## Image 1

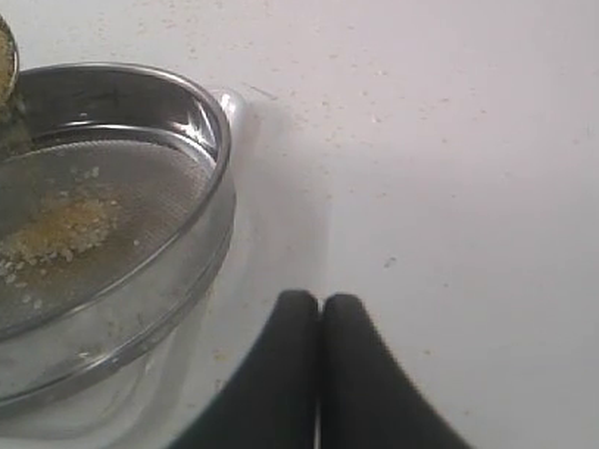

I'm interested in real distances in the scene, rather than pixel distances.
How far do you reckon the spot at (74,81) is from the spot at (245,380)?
Close to 35.8 cm.
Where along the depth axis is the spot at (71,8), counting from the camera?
Depth: 62.7 cm.
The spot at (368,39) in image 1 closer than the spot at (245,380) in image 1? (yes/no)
no
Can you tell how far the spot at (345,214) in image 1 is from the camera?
I'd estimate 39.9 cm.
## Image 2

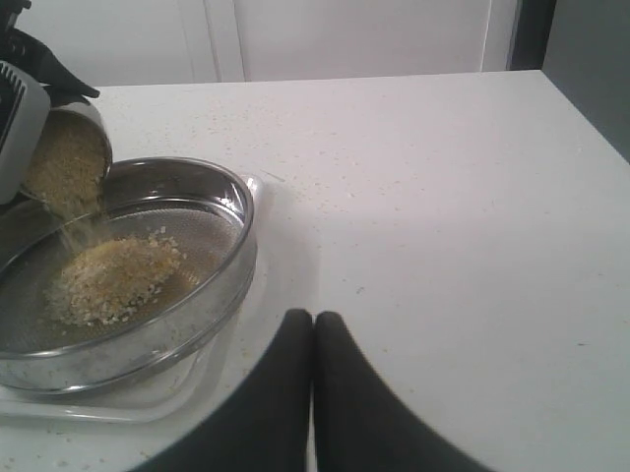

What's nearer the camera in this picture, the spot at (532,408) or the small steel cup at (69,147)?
The spot at (532,408) is nearer the lens.
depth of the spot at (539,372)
30.2 cm.
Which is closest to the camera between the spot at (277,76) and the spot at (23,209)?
It looks like the spot at (23,209) is nearer.
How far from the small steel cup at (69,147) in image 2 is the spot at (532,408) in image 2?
33.3 cm or so.
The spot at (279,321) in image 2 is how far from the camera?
Estimated at 34.8 cm.
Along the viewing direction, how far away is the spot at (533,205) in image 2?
It's about 43.6 cm away.
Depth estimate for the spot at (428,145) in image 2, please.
53.3 cm.
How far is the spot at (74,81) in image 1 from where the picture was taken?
The spot at (74,81) in image 1 sits about 41.1 cm away.
